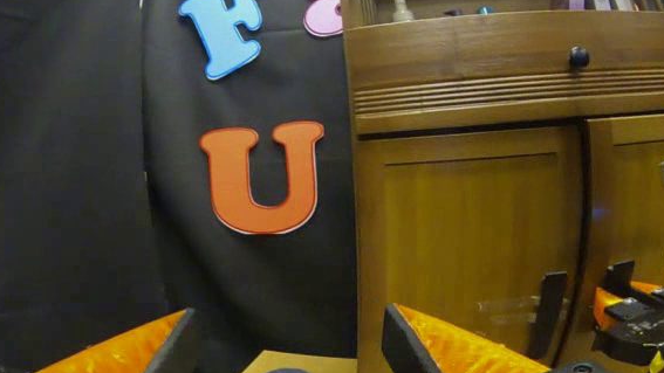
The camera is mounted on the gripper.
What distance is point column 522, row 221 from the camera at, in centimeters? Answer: about 38.5 centimeters
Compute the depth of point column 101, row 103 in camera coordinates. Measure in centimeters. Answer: about 69.9 centimeters
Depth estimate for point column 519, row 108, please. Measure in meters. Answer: about 0.363 meters
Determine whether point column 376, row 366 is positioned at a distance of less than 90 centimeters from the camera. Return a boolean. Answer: true
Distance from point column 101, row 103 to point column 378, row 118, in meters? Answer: about 0.647 meters
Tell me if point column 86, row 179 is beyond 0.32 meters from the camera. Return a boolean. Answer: true
